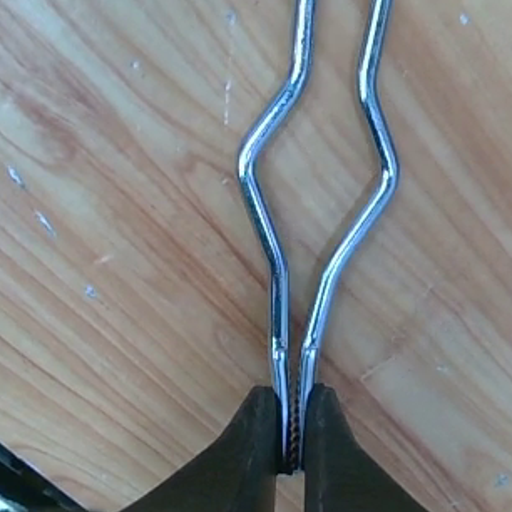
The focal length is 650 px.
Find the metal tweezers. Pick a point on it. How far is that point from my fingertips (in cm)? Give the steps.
Where the fingertips would meet: pixel (294, 406), depth ≈ 14.9 cm
Metal tweezers: pixel (291, 399), depth ≈ 15.2 cm
Ahead = object depth - fingertip depth = 15.2 - 14.9 = 0.3 cm
Right of the fingertips ≈ -0.1 cm
Down from the fingertips ≈ -0.1 cm
Distance = √(ahead² + right² + down²) = √(0.3² + (-0.1)² + (-0.1)²) = 0.3 cm
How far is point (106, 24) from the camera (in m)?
0.125
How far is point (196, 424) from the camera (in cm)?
15.3
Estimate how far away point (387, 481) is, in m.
0.091
